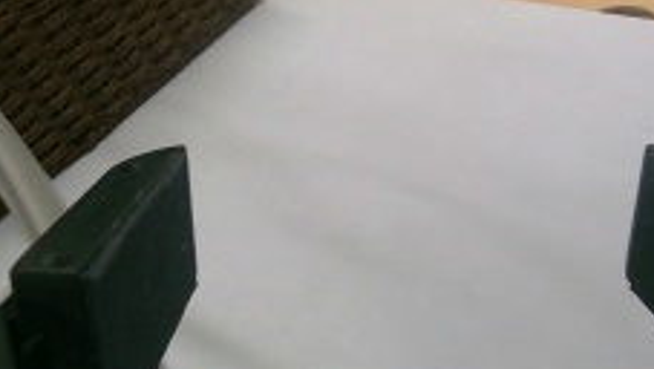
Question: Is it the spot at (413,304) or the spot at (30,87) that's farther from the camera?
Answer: The spot at (30,87)

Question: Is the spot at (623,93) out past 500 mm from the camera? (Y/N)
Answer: N

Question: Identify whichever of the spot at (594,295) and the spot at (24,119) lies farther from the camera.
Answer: The spot at (24,119)

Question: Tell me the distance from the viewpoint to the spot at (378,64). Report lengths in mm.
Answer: 400 mm

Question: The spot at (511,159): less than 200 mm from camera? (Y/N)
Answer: N

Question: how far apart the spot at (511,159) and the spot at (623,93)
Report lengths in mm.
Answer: 74 mm

